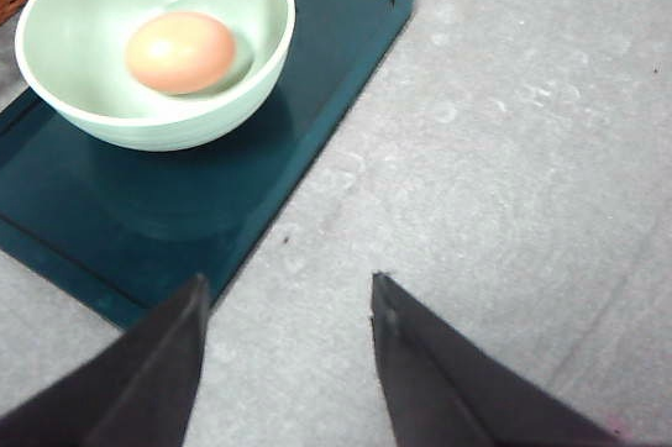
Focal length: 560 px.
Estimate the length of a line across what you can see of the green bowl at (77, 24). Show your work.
Physical span ≈ 12.4 cm
Edge pixels: (32, 87), (293, 3)
Apparent span = √((293 - 32)² + (87 - 3)²) = 274 px
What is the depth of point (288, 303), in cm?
25.6
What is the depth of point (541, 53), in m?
0.334
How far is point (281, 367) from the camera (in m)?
0.241
